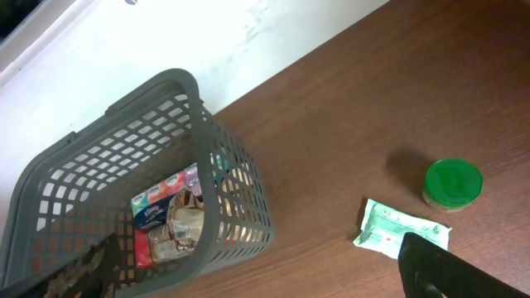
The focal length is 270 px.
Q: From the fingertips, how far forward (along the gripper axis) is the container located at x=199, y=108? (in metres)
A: 0.273 metres forward.
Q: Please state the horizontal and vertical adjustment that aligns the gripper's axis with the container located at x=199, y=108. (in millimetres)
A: Move the gripper 86 millimetres to the left and 28 millimetres down.
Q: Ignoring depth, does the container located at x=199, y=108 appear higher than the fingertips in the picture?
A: Yes.
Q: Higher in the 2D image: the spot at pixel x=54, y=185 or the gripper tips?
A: In the 2D image, the spot at pixel x=54, y=185 appears higher than the gripper tips.
